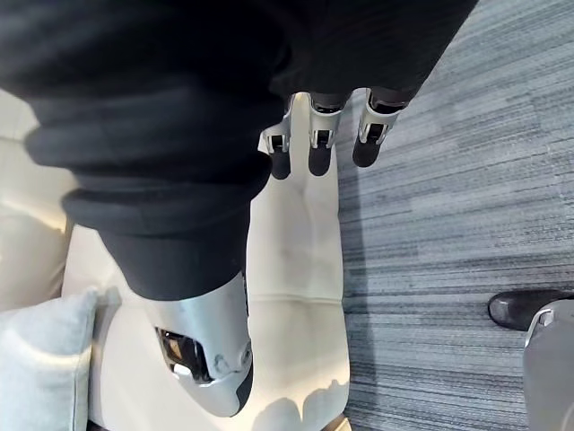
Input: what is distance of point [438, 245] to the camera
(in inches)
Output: approx. 22.9 in
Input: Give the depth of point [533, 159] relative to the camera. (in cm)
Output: approx. 52.4 cm
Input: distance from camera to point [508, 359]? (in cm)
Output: approx. 48.4 cm
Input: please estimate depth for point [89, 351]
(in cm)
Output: approx. 49.5 cm
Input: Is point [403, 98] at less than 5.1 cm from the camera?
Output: no
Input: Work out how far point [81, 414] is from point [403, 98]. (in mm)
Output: approx. 653 mm
